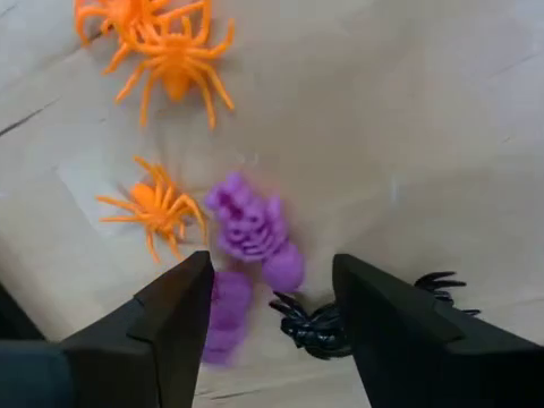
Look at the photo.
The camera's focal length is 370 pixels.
### Holding the gripper in place, would the black spider at (317, 326) need a rightward shift to come in line with it? Write 1 for yes and 0 for no.
0

### Which way, up or down in the image, would the black spider at (317, 326) have to slide to end up at the purple skeleton at (253, 227)?
Up.

